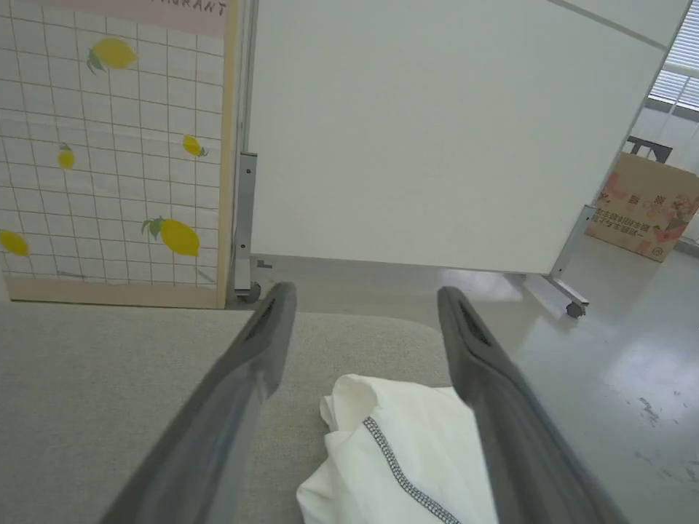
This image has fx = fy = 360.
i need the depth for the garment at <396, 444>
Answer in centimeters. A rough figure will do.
24 centimetres.
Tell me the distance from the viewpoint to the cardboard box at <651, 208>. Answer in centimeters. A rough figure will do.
195 centimetres.
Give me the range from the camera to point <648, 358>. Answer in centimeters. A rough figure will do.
113 centimetres.
